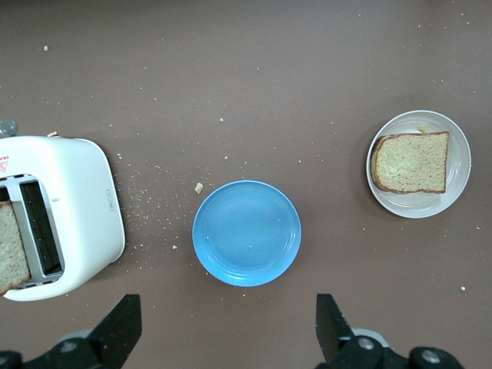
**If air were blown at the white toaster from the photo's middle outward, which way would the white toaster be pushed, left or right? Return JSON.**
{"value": "left"}

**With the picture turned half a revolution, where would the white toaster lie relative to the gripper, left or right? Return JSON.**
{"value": "right"}

